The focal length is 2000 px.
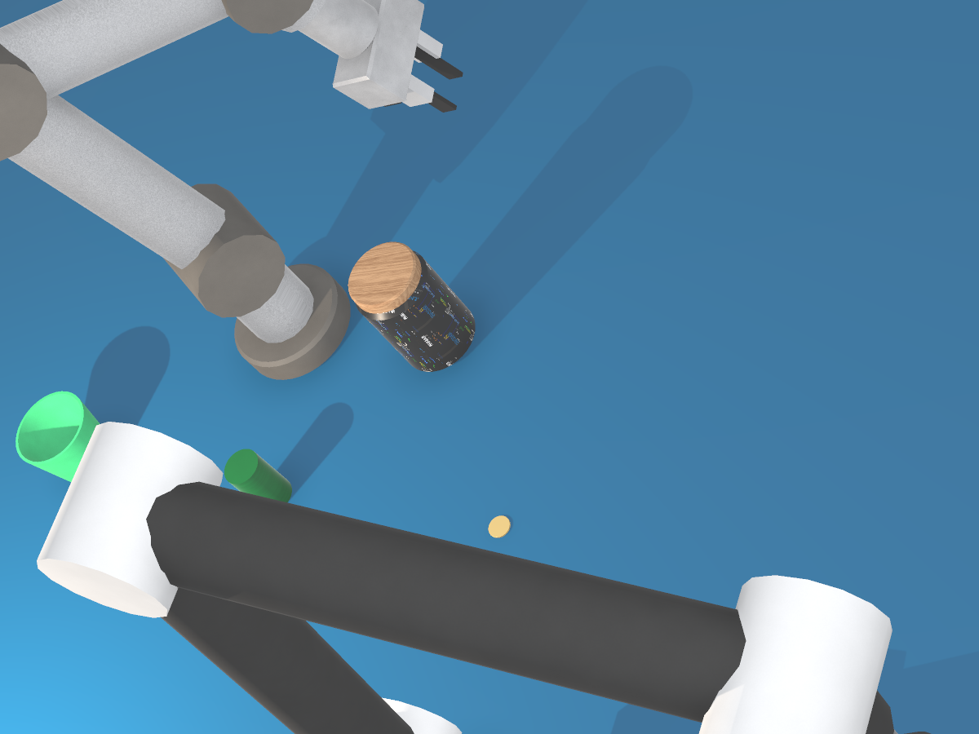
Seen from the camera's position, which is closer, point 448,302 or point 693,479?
point 693,479

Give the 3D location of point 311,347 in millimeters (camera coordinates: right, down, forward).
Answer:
(-182, -20, 2041)

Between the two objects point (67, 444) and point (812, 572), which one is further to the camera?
point (67, 444)

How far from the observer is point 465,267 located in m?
2.044

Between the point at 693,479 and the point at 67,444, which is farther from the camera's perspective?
the point at 67,444

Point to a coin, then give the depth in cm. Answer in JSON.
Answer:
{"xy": [499, 526], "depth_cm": 186.1}

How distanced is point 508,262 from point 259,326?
0.859 feet

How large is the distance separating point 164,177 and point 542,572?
2.926ft

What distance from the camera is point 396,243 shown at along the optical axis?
192.3cm

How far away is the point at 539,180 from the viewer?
205.7 cm

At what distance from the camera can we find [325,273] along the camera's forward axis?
81.97 inches

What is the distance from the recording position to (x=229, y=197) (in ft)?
6.524

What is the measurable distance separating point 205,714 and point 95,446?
77.2 centimetres

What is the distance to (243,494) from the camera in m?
1.176

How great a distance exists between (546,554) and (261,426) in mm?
388

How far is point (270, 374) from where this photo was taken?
2073 mm

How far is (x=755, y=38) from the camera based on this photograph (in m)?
2.021

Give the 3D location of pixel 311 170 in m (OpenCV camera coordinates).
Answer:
(-0.198, -0.218, 2.220)

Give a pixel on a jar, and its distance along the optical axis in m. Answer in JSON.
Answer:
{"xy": [411, 307], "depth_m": 1.903}
